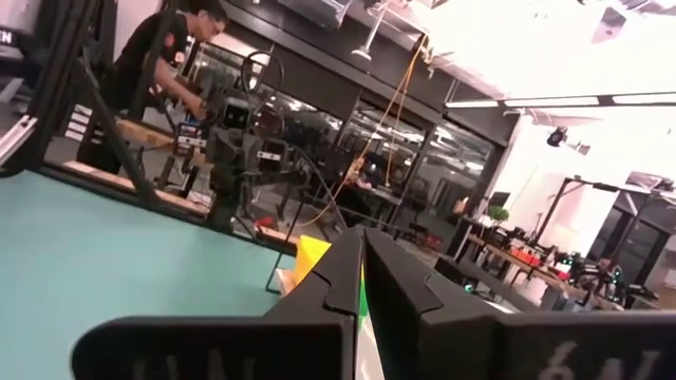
Quick one: depth of point x=573, y=87? Round it. Don't use digits.
=> three hundred forty-five centimetres
Work out which of point x=627, y=89 and point x=331, y=53 is closer to the camera.
=> point x=627, y=89
By how much does the camera's distance to point x=458, y=165 exceed its distance to point x=491, y=248? Round it. Don't use digits.
=> eighty-seven centimetres
Along the viewing direction, how far away is point x=625, y=87? Round it. Don't use digits.
=> three hundred seven centimetres
Compute the depth of point x=620, y=92 in camera coordinates. Round it. Don't use digits.
=> three hundred six centimetres
Estimate how far point x=458, y=165 lies from point x=620, y=92 in the physical scene. Round it. Don't use digits.
=> one hundred eighty centimetres
